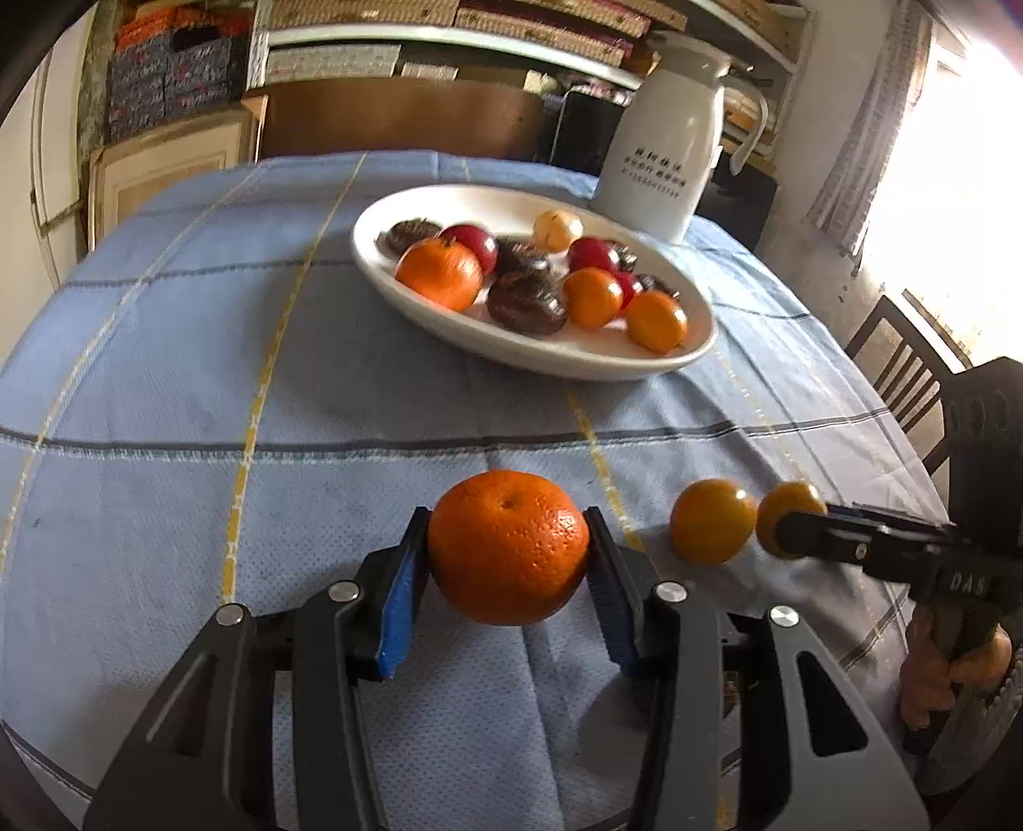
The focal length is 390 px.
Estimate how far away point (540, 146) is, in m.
1.007
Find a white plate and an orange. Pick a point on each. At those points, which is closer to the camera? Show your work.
White plate: pixel (573, 353), depth ≈ 16.5 cm
Orange: pixel (506, 537), depth ≈ 9.4 cm
Compare the depths: 9.4 < 16.5
Closer to the camera: orange
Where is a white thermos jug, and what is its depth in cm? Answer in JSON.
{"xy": [662, 154], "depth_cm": 37.0}
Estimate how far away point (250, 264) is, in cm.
23.3
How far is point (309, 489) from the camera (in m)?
0.139
